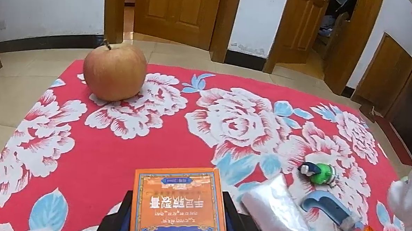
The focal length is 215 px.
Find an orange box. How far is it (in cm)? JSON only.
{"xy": [178, 213], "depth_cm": 9.5}
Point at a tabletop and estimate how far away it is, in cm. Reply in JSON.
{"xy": [99, 155], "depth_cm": 17.9}
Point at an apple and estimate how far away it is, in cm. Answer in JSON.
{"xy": [114, 72], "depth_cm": 19.9}
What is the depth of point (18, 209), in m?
0.127
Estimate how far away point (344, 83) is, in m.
1.666
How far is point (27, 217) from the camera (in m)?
0.125
